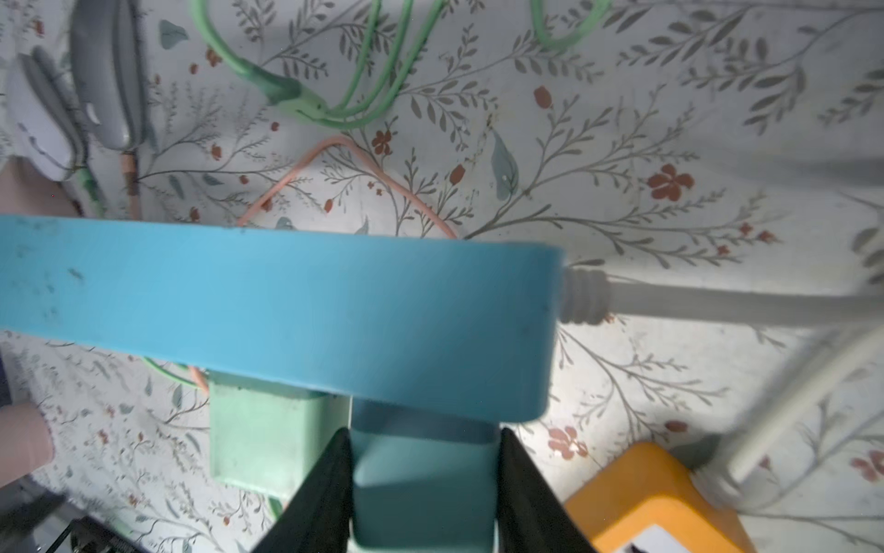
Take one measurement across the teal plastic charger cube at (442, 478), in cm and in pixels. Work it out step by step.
Actual span ≈ 3.6 cm
Opposite edges: (353, 475), (497, 480)
Span in pixels = sqrt((497 - 353)^2 + (480 - 475)^2) = 144 px
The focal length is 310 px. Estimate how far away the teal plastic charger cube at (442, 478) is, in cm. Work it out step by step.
Distance from the camera = focal length * actual span / span in pixels = 310 * 3.6 / 144 = 7.8 cm
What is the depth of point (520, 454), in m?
0.081
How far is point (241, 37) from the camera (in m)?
0.200
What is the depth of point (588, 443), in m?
0.160
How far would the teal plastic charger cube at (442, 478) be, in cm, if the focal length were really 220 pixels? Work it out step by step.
Distance from the camera = focal length * actual span / span in pixels = 220 * 3.6 / 144 = 5.5 cm
